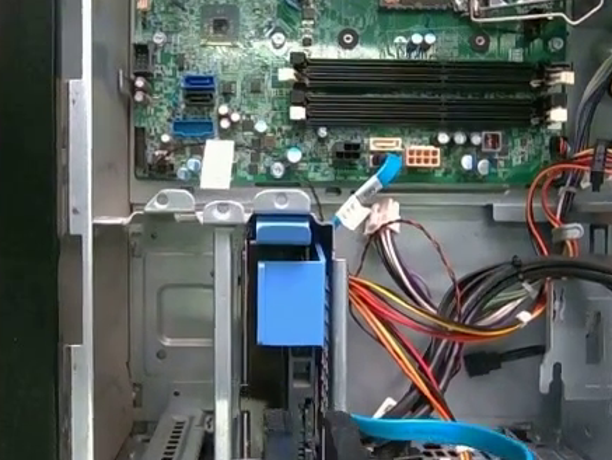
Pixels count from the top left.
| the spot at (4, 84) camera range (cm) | 14.5 |
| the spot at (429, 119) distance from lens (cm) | 30.8 |
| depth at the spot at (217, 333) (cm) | 17.2 |
